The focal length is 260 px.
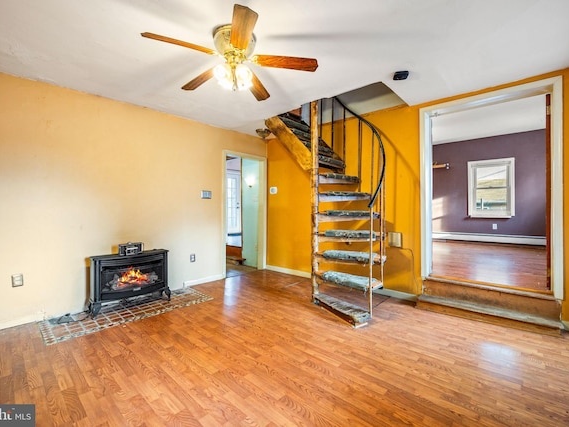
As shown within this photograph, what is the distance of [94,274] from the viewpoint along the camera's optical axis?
2829 millimetres

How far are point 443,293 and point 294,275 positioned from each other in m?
2.25

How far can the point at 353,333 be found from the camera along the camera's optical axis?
2449 mm

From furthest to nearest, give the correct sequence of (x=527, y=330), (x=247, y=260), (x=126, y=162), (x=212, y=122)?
(x=247, y=260)
(x=212, y=122)
(x=126, y=162)
(x=527, y=330)

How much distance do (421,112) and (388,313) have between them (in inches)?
96.7

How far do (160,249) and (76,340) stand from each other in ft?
4.49

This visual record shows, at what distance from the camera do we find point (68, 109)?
9.37 feet

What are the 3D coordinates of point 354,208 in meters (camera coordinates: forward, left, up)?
(3.88, -1.04, 0.07)

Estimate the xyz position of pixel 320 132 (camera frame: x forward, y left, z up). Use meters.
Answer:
(4.25, -0.59, 1.32)

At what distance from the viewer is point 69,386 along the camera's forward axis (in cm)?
171

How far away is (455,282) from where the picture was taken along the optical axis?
9.86 ft

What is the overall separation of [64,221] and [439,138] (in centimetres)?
716

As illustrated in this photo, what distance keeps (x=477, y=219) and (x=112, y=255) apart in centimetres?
762

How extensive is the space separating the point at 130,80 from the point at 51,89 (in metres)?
0.88

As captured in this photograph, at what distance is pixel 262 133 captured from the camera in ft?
14.7

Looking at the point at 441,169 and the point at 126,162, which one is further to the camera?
the point at 441,169

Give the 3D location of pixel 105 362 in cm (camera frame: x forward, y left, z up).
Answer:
(198, 136, -113)

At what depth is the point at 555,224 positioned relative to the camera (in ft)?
8.18

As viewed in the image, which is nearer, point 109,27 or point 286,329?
point 109,27

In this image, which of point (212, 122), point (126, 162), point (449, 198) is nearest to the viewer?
point (126, 162)

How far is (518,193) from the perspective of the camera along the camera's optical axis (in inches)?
232

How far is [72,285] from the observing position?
2899 mm

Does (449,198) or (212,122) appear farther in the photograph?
(449,198)
